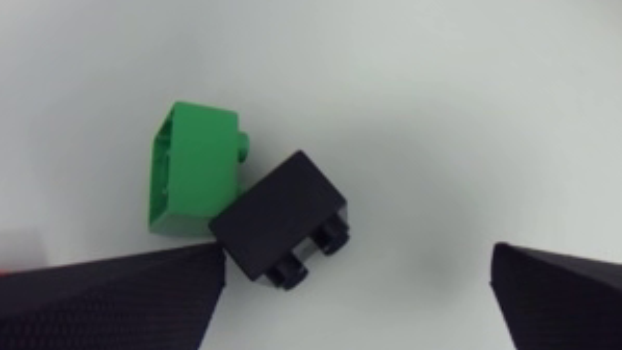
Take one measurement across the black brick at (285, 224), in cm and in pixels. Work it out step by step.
True span ≈ 3.1 cm
Edges: (238, 264), (332, 186)
Apparent span = sqrt((332 - 238)^2 + (264 - 186)^2) = 122 px
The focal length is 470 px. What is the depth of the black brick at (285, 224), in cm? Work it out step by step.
Depth = focal length * true span / apparent span = 470 * 3.1 / 122 = 11.9 cm
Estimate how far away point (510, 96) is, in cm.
16.4
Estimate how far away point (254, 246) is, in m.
0.113
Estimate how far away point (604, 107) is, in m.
0.164
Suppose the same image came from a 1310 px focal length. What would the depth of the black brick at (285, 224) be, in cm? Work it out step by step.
Depth = focal length * true span / apparent span = 1310 * 3.1 / 122 = 33.3 cm
